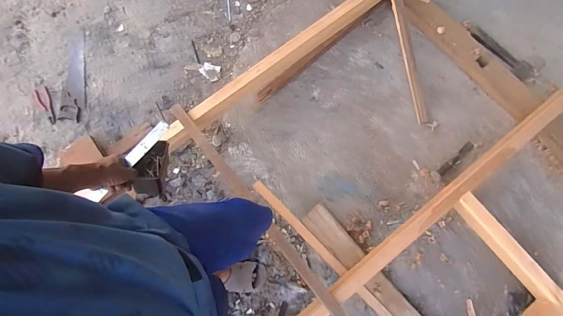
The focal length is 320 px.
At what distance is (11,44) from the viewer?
143.3cm

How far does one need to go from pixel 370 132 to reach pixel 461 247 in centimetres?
61.1

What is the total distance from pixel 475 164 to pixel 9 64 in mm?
2020

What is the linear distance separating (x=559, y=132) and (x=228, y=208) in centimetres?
150.7

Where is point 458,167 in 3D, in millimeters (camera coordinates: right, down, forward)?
(773, 43, 1412)

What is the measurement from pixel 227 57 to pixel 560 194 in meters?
1.581

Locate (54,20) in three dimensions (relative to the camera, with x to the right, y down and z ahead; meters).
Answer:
(-1.033, -0.623, 1.469)

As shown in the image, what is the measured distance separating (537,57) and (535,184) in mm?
621

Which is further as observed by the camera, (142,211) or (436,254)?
(436,254)

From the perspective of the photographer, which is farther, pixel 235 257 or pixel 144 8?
pixel 144 8

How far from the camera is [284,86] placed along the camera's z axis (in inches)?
58.70

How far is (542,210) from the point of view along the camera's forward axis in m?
1.358

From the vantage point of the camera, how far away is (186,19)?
61.28 inches

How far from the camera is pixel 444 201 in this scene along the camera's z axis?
122.8 cm

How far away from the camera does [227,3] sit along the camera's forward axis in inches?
63.54

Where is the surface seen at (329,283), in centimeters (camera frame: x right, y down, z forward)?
(19.3, 50.8, 131.2)

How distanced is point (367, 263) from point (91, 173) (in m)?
0.958

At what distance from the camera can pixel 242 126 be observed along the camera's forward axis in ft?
4.832

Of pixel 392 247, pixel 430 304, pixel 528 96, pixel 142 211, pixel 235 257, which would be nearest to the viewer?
pixel 142 211

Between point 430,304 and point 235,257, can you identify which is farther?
point 430,304

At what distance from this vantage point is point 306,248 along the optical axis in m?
1.343

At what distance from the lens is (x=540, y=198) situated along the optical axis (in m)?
1.369

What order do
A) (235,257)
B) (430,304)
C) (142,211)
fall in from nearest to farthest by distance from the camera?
(142,211) → (235,257) → (430,304)
